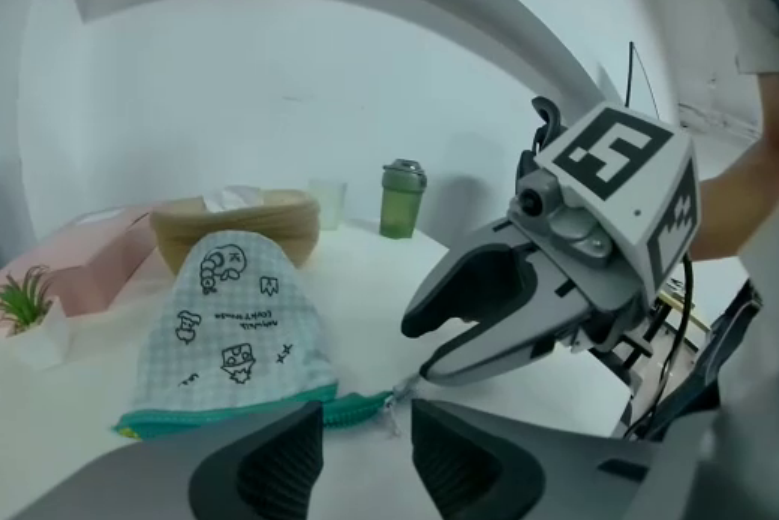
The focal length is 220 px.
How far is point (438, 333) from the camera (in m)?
0.215
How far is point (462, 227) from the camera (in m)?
0.803
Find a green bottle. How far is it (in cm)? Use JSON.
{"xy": [403, 180], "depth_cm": 38.6}
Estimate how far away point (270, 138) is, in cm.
45.6
